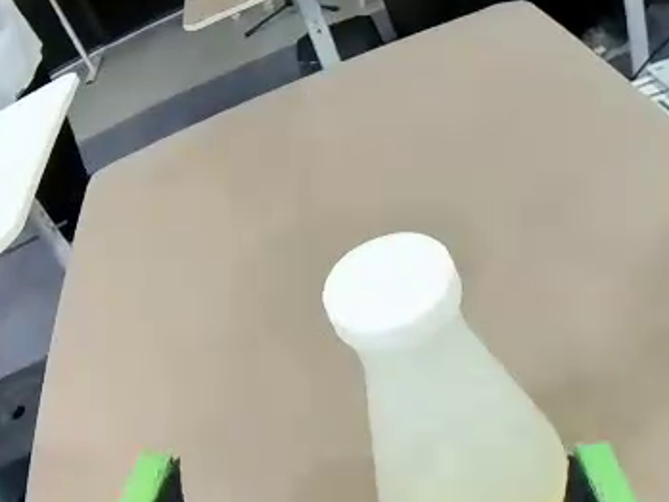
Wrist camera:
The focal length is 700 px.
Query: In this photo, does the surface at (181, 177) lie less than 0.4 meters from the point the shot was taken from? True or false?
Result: false
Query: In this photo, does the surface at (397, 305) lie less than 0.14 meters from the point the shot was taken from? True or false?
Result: false
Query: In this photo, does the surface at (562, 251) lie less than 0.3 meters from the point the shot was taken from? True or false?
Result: false
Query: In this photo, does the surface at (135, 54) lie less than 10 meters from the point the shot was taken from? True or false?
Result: true
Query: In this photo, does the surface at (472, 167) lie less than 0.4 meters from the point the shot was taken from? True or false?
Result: false
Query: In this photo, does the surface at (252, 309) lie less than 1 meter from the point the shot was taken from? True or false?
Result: true
